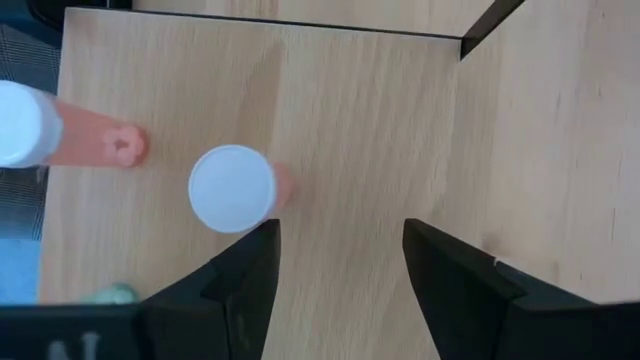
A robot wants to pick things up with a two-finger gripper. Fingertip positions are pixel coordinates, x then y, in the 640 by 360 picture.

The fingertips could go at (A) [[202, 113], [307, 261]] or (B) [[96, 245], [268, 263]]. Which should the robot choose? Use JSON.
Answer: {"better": "A", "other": "slips"}

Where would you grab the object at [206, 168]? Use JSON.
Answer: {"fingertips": [[251, 123], [262, 249]]}

